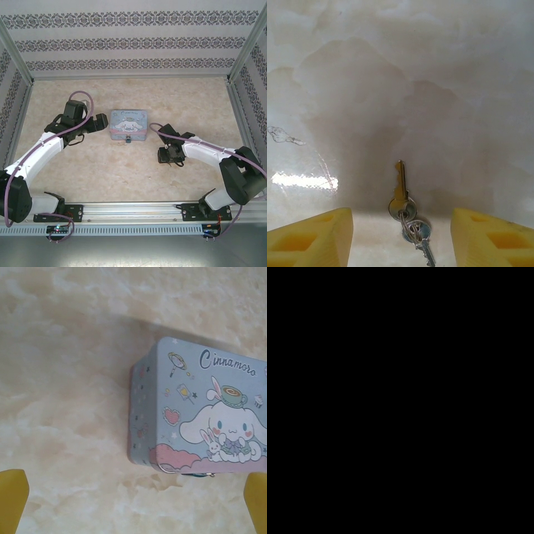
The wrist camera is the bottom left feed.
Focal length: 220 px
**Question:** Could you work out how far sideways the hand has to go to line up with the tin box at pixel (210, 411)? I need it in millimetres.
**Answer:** That's 74 millimetres right.

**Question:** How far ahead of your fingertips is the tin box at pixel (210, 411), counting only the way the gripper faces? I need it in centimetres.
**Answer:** 12.2 centimetres along the approach axis.

